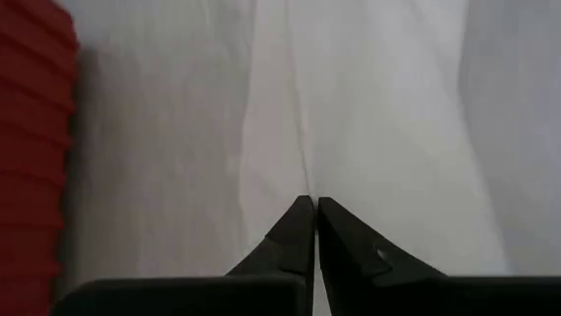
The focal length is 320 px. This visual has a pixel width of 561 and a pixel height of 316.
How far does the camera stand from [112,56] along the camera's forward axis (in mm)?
318

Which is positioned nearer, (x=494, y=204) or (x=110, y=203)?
(x=494, y=204)

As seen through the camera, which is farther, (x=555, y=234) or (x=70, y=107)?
(x=70, y=107)

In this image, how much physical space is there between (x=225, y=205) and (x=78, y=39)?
0.268 m

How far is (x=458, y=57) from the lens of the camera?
0.209m

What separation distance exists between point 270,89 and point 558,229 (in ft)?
0.652

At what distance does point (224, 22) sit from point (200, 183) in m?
0.148

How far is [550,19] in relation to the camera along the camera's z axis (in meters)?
0.199

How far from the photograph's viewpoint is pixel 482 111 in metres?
0.194

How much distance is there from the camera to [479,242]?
0.174 meters

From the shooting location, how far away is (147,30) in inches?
12.37

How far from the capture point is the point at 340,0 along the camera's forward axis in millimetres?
254

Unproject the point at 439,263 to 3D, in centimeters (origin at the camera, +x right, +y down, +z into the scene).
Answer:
(9.0, 5.9, 17.7)

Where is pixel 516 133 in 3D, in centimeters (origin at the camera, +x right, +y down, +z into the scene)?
(14.0, -1.5, 18.4)

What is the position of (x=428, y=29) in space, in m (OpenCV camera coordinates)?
(0.105, -0.091, 0.222)

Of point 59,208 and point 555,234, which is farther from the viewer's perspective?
point 59,208

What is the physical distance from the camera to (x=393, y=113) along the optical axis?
0.212 metres

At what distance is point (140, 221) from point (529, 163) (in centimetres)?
26.4

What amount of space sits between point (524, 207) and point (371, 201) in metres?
0.082

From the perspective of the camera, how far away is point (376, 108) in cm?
21.7

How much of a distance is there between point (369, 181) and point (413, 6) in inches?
5.37
